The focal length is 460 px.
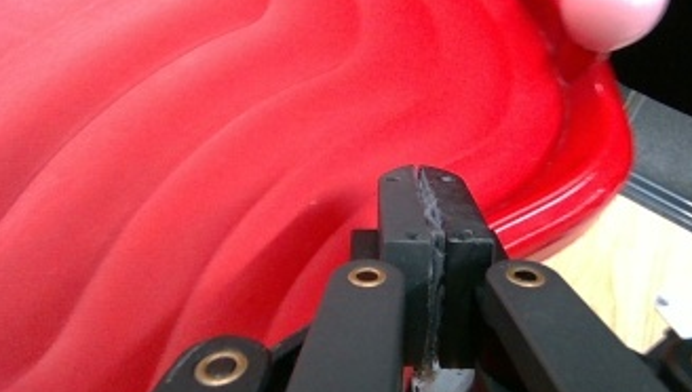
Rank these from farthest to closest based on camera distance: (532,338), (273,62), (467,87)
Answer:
1. (467,87)
2. (273,62)
3. (532,338)

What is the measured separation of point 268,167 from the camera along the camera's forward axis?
4.51 inches

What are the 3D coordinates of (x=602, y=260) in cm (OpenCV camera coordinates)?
(26.9, 6.8, 46.4)

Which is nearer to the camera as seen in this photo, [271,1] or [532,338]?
[532,338]

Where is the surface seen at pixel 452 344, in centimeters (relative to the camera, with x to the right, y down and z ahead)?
(1.9, 2.7, 8.2)

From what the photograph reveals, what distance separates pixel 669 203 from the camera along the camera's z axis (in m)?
1.15

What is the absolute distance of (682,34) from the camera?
998 millimetres

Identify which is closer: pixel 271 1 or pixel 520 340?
pixel 520 340

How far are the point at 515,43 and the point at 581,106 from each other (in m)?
0.03

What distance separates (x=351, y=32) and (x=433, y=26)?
0.099ft

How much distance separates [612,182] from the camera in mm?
126

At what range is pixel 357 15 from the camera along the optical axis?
0.453ft

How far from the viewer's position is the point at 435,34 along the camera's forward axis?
5.79 inches

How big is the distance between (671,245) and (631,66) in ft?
2.85

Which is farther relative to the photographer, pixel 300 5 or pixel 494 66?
pixel 494 66

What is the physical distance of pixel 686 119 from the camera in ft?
4.29

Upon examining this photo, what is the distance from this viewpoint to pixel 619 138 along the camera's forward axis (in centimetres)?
13.2

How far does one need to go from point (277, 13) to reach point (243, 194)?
0.05 metres

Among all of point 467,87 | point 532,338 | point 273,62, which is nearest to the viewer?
point 532,338

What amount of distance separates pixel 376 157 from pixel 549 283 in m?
0.07

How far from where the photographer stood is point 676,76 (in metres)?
1.08

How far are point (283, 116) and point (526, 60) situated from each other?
9.2 centimetres

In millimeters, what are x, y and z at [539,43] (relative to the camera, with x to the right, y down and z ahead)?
(70, -56, 163)
